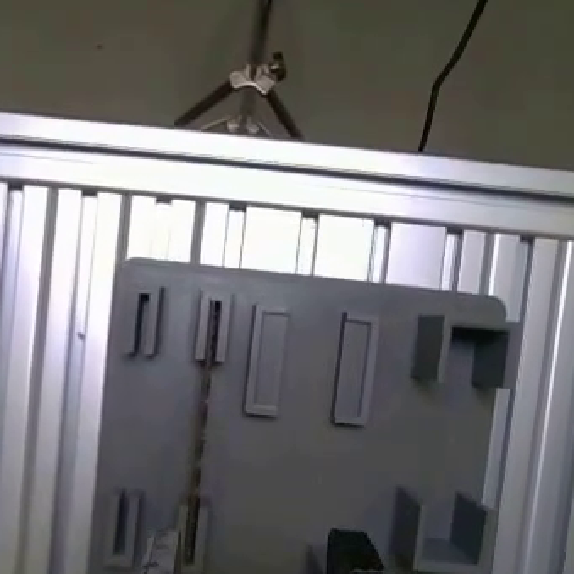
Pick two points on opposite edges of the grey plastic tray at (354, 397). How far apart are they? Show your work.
Actual size: about 20.6 cm
Edge pixels: (101, 453), (480, 492)
Size in the image = sqrt((480 - 101)^2 + (492 - 453)^2) = 381 px
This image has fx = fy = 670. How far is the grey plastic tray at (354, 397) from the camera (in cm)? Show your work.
Depth = focal length * actual size / size in the image = 670 * 20.6 / 381 = 36.2 cm
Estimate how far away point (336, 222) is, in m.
0.359
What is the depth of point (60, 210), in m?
0.358
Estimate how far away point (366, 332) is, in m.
0.349
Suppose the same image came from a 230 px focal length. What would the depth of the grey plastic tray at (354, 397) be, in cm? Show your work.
Depth = focal length * actual size / size in the image = 230 * 20.6 / 381 = 12.4 cm
